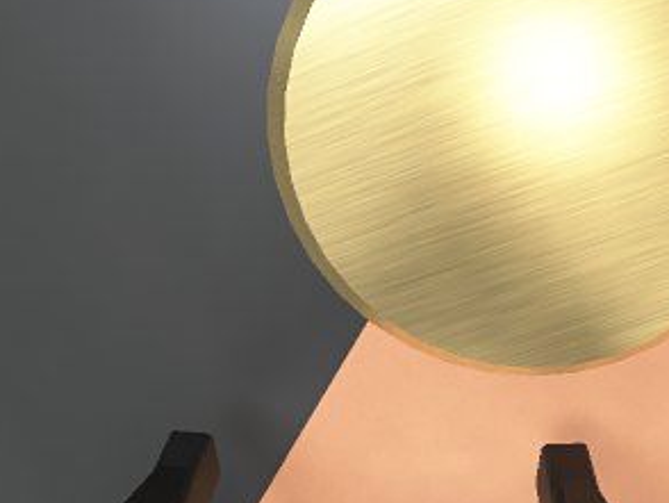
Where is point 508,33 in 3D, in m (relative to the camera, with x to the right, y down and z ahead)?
(0.024, -0.031, 0.087)

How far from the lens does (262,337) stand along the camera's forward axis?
0.506 feet

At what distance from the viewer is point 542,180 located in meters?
0.094

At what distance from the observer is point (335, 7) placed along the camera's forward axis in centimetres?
9.1

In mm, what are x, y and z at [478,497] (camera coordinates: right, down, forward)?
(36, 63, 159)

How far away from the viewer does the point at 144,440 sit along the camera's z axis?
0.174 m

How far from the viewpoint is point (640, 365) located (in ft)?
0.451

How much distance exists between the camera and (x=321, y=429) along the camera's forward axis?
0.524ft

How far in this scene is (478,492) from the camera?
0.158 metres

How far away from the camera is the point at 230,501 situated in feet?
0.576

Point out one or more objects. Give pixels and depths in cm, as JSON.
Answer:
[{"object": "can", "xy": [533, 112], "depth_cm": 9.0}]
